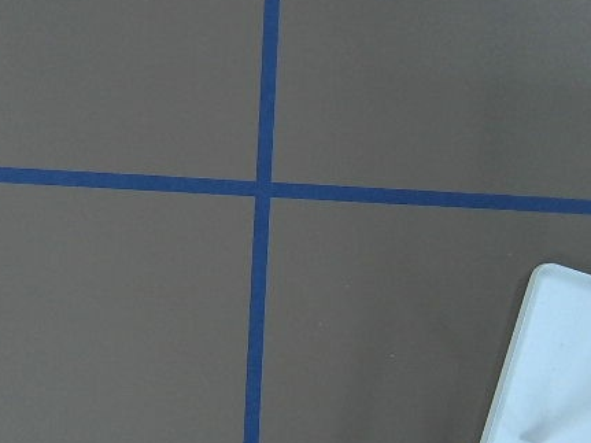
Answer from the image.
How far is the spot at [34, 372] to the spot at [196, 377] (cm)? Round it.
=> 10 cm
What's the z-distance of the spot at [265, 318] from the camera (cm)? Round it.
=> 41 cm
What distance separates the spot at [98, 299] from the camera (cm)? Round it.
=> 40 cm
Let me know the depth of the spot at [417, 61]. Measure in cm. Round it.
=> 44 cm
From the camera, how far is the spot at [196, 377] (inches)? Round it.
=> 16 in
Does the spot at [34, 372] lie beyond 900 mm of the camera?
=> No
